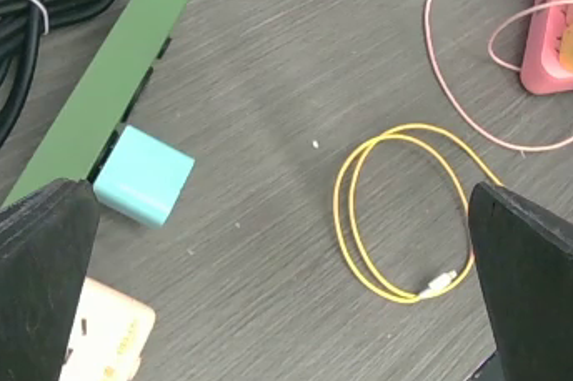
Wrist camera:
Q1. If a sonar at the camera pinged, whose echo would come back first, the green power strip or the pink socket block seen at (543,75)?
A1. the green power strip

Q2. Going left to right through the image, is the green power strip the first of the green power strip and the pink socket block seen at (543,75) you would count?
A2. yes

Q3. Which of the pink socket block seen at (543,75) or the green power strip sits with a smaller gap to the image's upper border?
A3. the pink socket block

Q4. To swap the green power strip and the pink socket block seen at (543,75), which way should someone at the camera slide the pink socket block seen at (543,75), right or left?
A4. left

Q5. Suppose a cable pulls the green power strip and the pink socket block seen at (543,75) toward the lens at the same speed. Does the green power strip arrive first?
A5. yes

